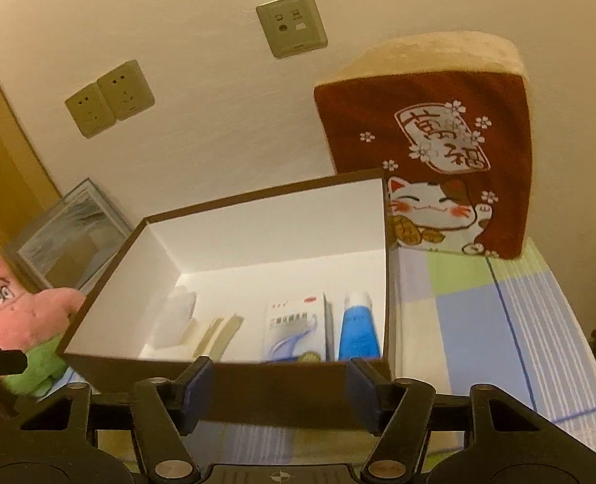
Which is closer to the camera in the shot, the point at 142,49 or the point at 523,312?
the point at 523,312

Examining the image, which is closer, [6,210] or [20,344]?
[20,344]

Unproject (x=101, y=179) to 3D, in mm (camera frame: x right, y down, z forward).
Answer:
(-381, -131, 636)

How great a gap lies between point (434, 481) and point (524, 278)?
1.260ft

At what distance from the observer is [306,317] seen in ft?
1.19

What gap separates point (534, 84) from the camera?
1.562 feet

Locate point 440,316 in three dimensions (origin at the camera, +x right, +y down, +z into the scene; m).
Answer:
(0.151, 0.075, 0.359)

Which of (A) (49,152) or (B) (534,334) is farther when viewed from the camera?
(A) (49,152)

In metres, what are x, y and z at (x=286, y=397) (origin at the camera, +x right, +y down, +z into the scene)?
(-0.008, 0.118, 0.261)

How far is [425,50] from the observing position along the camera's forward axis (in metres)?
0.34

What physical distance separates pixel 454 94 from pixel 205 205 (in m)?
0.33

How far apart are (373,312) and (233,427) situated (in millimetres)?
194

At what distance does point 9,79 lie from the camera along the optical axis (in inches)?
19.61

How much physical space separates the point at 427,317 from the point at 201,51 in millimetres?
491

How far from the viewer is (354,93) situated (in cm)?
35.3

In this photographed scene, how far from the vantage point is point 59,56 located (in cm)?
48.7

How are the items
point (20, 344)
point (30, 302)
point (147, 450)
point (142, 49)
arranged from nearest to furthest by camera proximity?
point (147, 450)
point (20, 344)
point (30, 302)
point (142, 49)

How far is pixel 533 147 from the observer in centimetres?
29.1

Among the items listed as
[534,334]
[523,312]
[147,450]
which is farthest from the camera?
[523,312]

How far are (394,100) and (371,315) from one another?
0.722 feet

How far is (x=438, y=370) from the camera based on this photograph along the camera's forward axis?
0.31 m

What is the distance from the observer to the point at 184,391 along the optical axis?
9.3 cm

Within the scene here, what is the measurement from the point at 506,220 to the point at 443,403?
0.34 metres
